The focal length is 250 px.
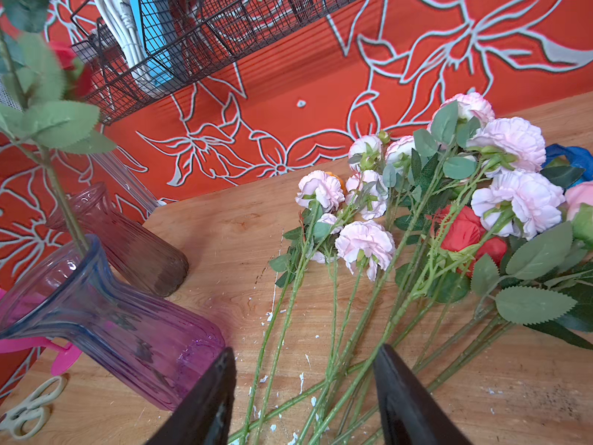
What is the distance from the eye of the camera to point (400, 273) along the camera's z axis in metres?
0.316

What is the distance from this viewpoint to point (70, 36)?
549 millimetres

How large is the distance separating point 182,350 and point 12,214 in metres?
0.612

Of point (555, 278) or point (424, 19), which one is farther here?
point (424, 19)

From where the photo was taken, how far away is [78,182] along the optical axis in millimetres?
719

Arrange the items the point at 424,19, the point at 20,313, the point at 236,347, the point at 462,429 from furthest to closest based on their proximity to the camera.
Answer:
the point at 424,19, the point at 236,347, the point at 20,313, the point at 462,429

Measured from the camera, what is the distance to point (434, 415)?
62 mm

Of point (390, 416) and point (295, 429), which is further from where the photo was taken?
point (295, 429)

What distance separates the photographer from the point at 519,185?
240 mm

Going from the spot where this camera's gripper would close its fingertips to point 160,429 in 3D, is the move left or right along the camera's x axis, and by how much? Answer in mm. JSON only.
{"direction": "left", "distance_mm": 36}

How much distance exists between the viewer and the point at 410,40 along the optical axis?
1.386 ft

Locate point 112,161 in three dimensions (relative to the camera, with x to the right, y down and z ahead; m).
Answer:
(-0.558, -0.174, 0.779)

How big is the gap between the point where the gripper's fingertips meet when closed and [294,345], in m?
0.259

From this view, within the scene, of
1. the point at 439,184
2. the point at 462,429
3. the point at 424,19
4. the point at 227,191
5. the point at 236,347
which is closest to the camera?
the point at 462,429

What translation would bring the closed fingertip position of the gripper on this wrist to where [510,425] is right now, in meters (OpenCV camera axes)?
(0.176, 0.111, 0.108)

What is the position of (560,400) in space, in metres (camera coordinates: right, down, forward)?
(0.218, 0.137, 0.199)

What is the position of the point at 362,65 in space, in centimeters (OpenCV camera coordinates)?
(12.9, -28.4, 46.6)

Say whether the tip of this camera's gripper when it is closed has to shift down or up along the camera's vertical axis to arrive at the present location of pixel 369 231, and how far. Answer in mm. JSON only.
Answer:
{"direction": "up", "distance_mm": 36}

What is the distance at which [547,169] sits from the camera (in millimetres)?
273

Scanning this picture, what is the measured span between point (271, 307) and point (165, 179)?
24.08 inches

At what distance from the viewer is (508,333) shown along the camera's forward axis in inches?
9.47

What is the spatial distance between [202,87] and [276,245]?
384mm

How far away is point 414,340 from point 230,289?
306 millimetres

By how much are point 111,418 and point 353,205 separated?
0.466 meters

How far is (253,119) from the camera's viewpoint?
598 mm

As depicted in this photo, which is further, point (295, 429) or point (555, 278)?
point (295, 429)

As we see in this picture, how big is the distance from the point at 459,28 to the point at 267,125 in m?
0.408
